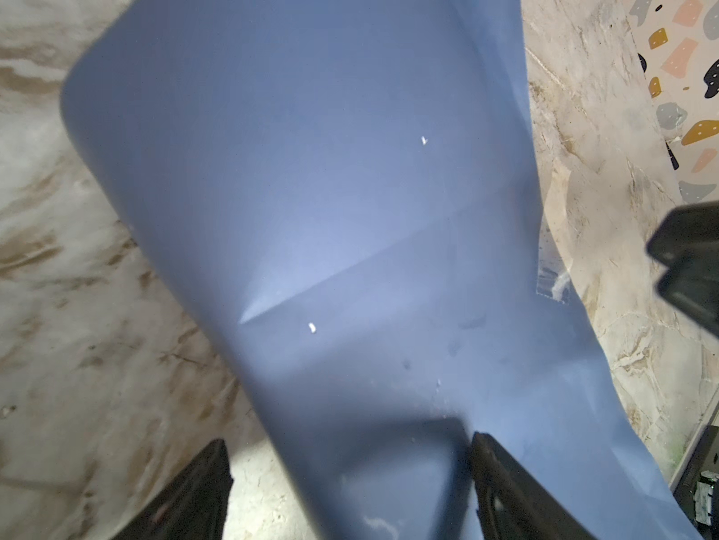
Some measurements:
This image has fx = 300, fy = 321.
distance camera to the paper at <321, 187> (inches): 3.0
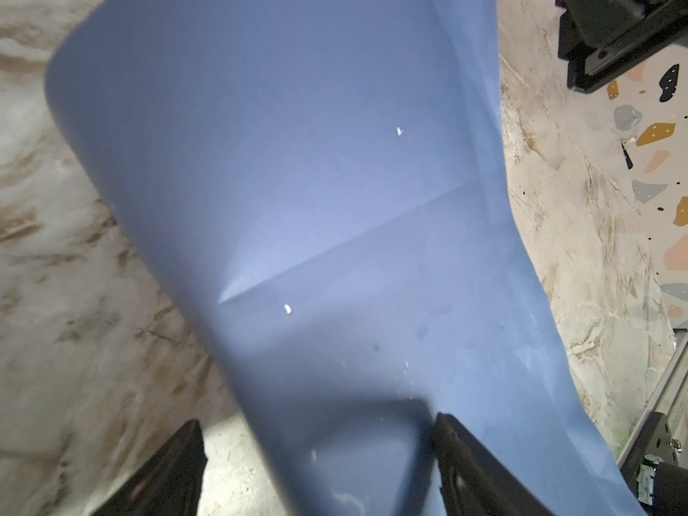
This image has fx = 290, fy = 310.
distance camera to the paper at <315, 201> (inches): 2.9
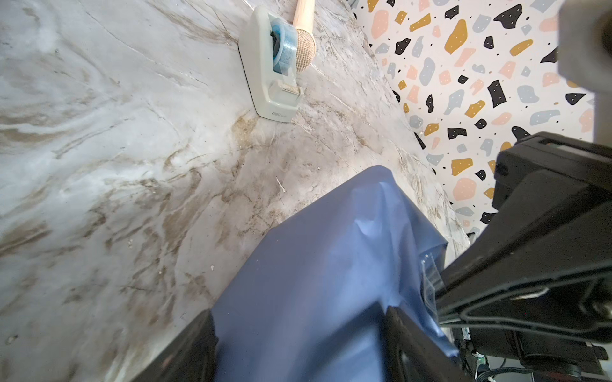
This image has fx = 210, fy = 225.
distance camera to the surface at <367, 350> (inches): 3.4
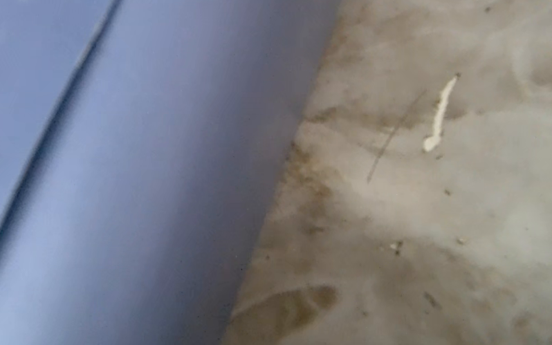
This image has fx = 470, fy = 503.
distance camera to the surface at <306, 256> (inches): 4.8
